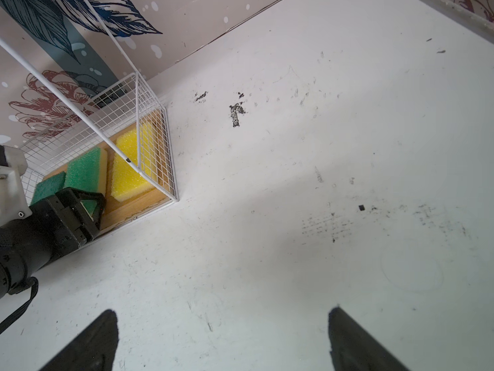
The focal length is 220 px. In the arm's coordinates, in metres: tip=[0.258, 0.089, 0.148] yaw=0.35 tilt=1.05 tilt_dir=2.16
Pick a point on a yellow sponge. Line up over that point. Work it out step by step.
Yellow sponge: pixel (131, 185)
Spot straight below the gripper: (277, 327)
Offset right in the picture ≈ -0.181 m
Offset up in the picture ≈ 0.167 m
Picture right, in the arm's axes = (cos(yaw), sin(yaw)) = (cos(0.35), sin(0.35)) = (0.939, 0.343)
Picture up, in the arm's axes = (-sin(yaw), cos(yaw)) = (-0.343, 0.939)
Move = offset right × picture right + offset up × picture up = -0.181 × (0.939, 0.343) + 0.167 × (-0.343, 0.939) = (-0.227, 0.095) m
New position = tip + move = (0.258, 0.089) + (-0.227, 0.095) = (0.031, 0.184) m
Distance to move = √((-0.227)² + 0.095²) = 0.246 m
Lined up to begin with (within 0.02 m)? 0.246 ≥ 0.02, so no
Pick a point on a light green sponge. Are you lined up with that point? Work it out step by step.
Light green sponge: pixel (87, 168)
Spot straight below the gripper: (277, 327)
Offset right in the picture ≈ -0.287 m
Offset up in the picture ≈ 0.223 m
Picture right, in the arm's axes = (cos(yaw), sin(yaw)) = (cos(0.35), sin(0.35)) = (0.939, 0.343)
Picture up, in the arm's axes = (-sin(yaw), cos(yaw)) = (-0.343, 0.939)
Move = offset right × picture right + offset up × picture up = -0.287 × (0.939, 0.343) + 0.223 × (-0.343, 0.939) = (-0.346, 0.111) m
New position = tip + move = (0.258, 0.089) + (-0.346, 0.111) = (-0.088, 0.200) m
Distance to move = √((-0.346)² + 0.111²) = 0.363 m
Lined up (within 0.02 m)? 0.363 ≥ 0.02, so no
